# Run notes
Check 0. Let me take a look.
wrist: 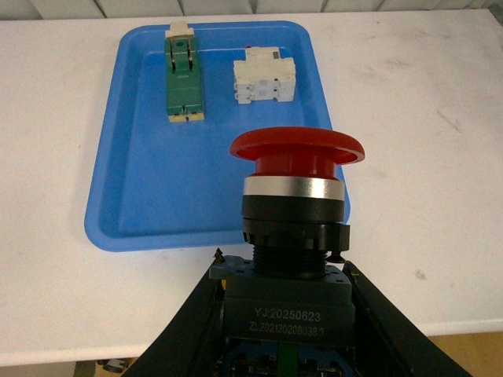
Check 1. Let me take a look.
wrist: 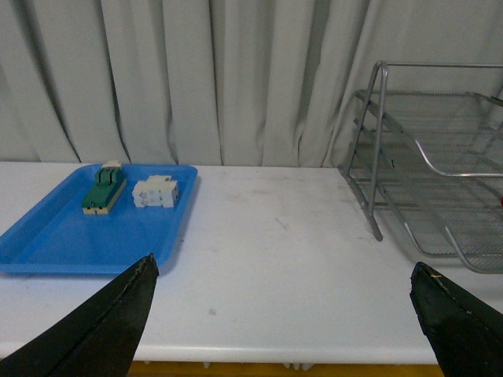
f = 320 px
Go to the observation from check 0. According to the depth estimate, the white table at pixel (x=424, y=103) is 0.418 m from the camera.
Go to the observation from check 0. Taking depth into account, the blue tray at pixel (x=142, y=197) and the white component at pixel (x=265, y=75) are 0.206 m apart.
